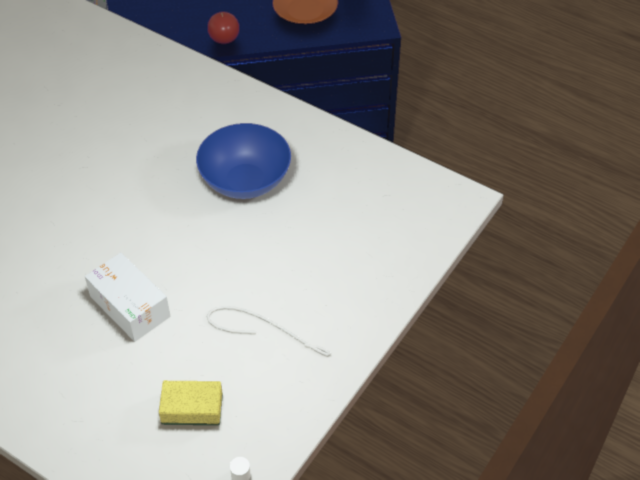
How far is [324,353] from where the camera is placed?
1.687 meters

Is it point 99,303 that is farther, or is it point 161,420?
point 99,303

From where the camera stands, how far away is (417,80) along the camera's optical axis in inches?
130.82

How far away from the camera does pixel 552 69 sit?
11.004 ft

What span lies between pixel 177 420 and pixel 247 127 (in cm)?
59.6

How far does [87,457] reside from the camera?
1.577 metres

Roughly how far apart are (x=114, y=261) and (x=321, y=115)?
0.531 m

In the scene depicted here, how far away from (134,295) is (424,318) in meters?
1.207

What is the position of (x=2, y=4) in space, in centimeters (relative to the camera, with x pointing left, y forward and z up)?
(67.9, 224.8, 50.4)

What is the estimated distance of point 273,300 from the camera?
69.23 inches

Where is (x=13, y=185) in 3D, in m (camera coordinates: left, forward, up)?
(0.560, 1.922, 0.100)

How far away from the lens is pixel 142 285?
67.18 inches

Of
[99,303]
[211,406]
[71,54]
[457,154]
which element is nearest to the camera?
[211,406]

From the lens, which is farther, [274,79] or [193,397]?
[274,79]

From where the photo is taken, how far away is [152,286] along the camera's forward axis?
5.594 ft

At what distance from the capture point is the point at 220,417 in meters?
1.615

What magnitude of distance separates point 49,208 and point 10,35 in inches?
19.65

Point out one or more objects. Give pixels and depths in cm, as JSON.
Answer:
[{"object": "bowl", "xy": [243, 160], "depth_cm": 195.2}]
